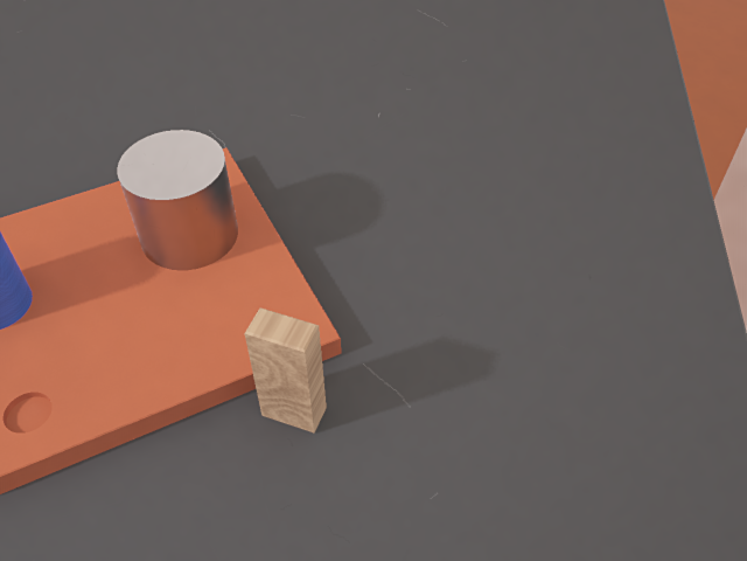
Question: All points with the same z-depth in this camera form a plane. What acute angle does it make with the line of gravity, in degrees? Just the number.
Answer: 49

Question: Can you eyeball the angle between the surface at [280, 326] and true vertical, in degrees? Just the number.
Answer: 90

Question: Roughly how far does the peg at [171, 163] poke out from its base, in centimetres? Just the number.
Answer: 4

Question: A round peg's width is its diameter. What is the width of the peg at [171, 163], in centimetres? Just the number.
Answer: 5

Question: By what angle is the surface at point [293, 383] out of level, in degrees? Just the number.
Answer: 90

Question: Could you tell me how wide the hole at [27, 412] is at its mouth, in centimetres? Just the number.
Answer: 2

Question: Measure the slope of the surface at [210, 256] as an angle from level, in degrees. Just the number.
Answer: 89

